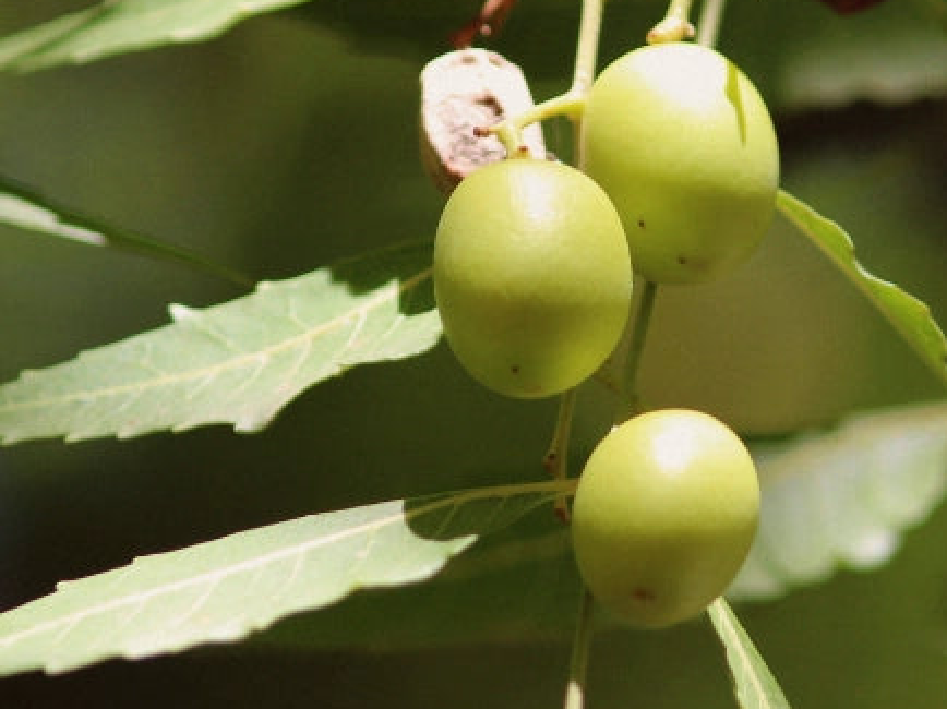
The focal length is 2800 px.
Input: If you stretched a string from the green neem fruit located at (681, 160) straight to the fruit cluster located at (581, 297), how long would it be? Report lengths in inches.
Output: 0.5 inches
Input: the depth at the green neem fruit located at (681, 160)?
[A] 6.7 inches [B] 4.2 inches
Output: [A] 6.7 inches
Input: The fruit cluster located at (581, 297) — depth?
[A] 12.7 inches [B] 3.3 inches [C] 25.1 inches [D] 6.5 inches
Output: [D] 6.5 inches
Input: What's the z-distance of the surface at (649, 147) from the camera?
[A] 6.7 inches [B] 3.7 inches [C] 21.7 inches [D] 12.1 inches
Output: [A] 6.7 inches
